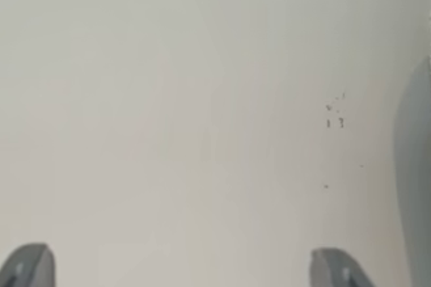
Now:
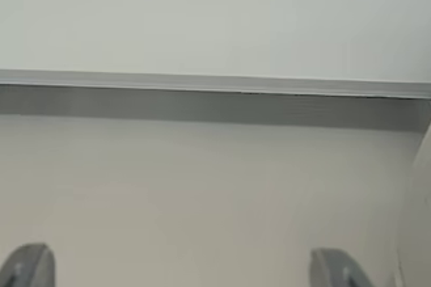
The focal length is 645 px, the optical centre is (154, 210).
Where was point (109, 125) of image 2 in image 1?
out of view
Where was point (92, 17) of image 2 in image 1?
out of view
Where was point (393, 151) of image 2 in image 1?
out of view
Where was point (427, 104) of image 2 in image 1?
out of view
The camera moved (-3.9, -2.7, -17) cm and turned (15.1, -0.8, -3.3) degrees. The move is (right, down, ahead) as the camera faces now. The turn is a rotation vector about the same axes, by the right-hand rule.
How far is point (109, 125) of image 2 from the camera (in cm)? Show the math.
Same point in image 1: out of view, so can't triangulate
Depth by eye ≈ 80.1 cm
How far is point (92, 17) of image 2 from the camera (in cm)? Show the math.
Same point in image 1: out of view, so can't triangulate
Depth by eye ≈ 69.3 cm
